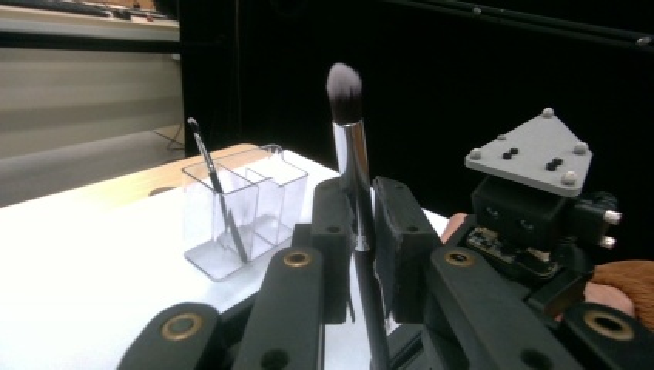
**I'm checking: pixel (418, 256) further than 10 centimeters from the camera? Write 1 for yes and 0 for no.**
0

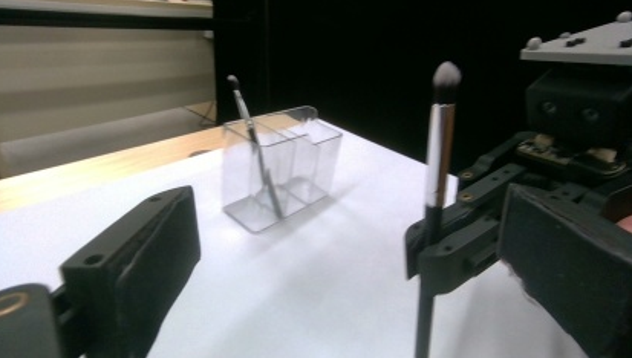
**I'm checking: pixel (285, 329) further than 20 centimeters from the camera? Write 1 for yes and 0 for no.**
1

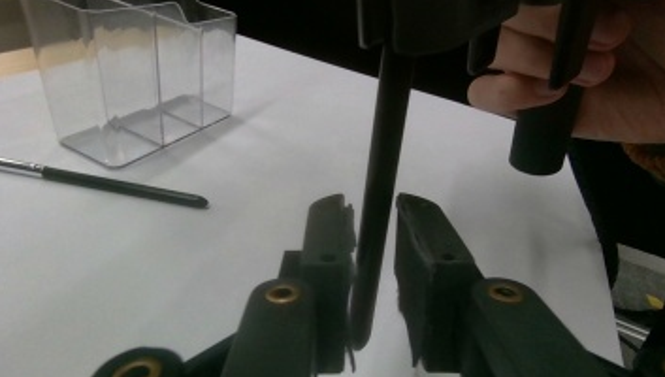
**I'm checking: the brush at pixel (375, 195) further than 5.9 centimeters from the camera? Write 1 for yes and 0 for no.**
1

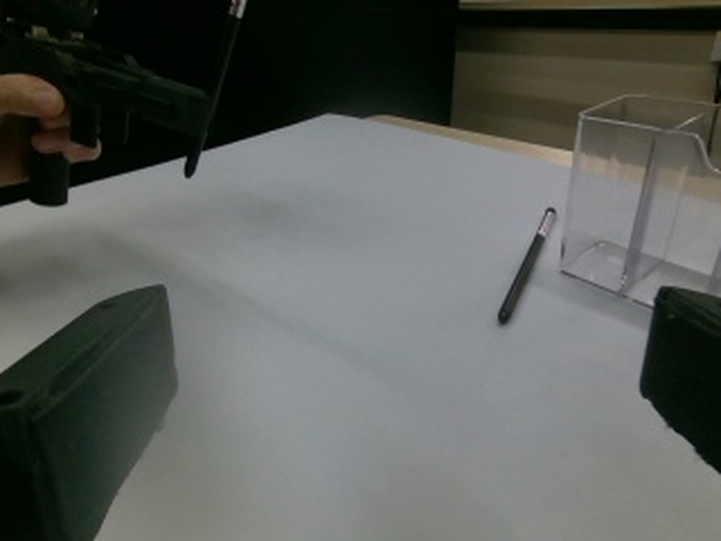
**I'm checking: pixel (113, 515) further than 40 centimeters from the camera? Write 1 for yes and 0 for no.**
0

